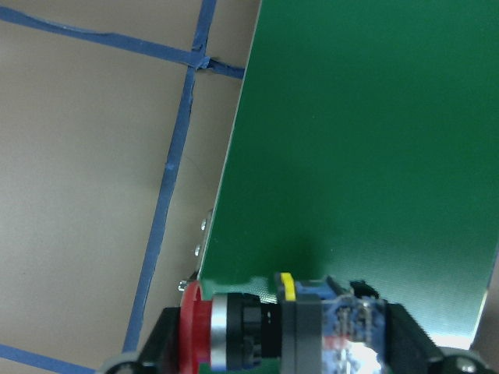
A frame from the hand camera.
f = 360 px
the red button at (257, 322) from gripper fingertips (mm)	27
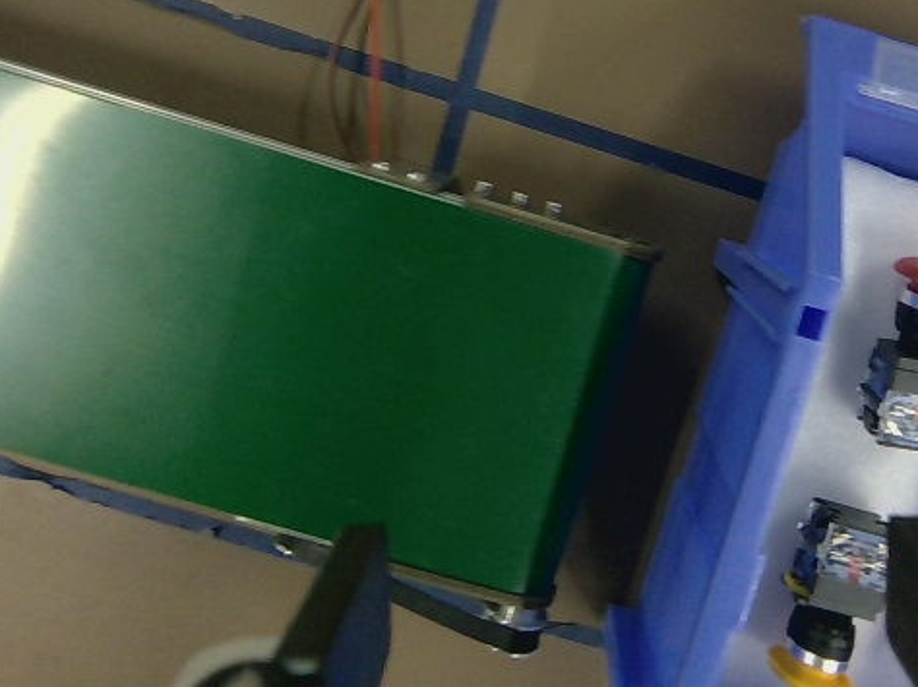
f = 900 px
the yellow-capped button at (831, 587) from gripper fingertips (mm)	270
